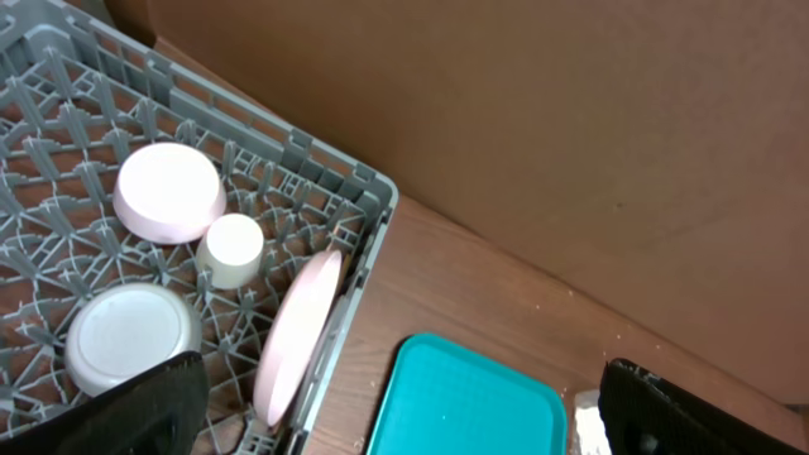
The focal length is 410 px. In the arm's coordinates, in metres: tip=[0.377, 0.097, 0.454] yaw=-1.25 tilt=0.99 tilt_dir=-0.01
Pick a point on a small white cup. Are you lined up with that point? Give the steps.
Small white cup: pixel (231, 245)
Spot straight below the gripper: (226, 414)
Offset right in the picture ≈ -0.033 m
Offset up in the picture ≈ 0.160 m
Picture right, in the arm's axes = (cos(yaw), sin(yaw)) = (cos(-1.25), sin(-1.25)) = (0.315, -0.949)
Picture up, in the arm's axes = (-sin(yaw), cos(yaw)) = (0.949, 0.315)
Move = offset right · picture right + offset up · picture up = -0.033 · (0.315, -0.949) + 0.160 · (0.949, 0.315) = (0.141, 0.082) m
New position = tip + move = (0.377, 0.097) + (0.141, 0.082) = (0.518, 0.179) m
Length of the move = √(0.141² + 0.082²) = 0.163 m
Lined up (within 0.02 m)? 0.163 ≥ 0.02, so no
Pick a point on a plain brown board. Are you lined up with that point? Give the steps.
Plain brown board: pixel (588, 124)
Spot straight below the gripper: (226, 414)
Offset right in the picture ≈ 0.288 m
Offset up in the picture ≈ 0.289 m
Picture right, in the arm's axes = (cos(yaw), sin(yaw)) = (cos(-1.25), sin(-1.25)) = (0.315, -0.949)
Picture up, in the arm's axes = (-sin(yaw), cos(yaw)) = (0.949, 0.315)
Move = offset right · picture right + offset up · picture up = 0.288 · (0.315, -0.949) + 0.289 · (0.949, 0.315) = (0.365, -0.182) m
New position = tip + move = (0.377, 0.097) + (0.365, -0.182) = (0.742, -0.085) m
Length of the move = √(0.365² + (-0.182)²) = 0.408 m
Lined up (within 0.02 m)? 0.408 ≥ 0.02, so no
